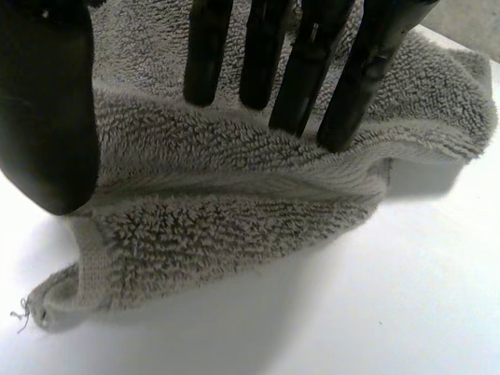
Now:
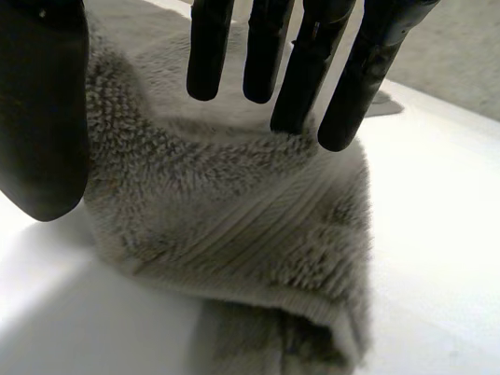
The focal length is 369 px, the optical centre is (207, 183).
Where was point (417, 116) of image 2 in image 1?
out of view
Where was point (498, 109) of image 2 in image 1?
out of view
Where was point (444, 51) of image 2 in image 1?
out of view
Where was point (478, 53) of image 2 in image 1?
out of view
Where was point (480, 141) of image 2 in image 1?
out of view
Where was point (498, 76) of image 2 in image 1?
out of view
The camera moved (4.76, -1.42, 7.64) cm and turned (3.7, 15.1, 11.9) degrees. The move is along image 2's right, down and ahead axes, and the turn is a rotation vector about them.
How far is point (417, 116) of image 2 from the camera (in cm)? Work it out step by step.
Match in image 1: out of view, so can't triangulate
Depth by eye ≈ 46.4 cm
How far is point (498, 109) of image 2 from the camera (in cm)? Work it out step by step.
Match in image 1: out of view, so can't triangulate
Depth by eye ≈ 53.7 cm
